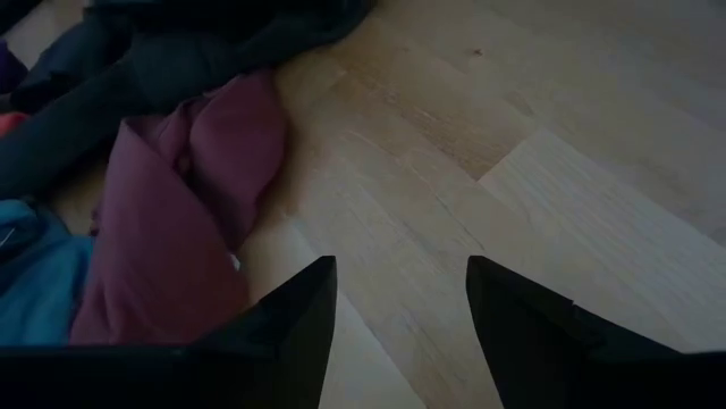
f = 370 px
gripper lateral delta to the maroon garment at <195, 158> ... 10.7 cm to the left
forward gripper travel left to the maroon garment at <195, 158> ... 10.8 cm
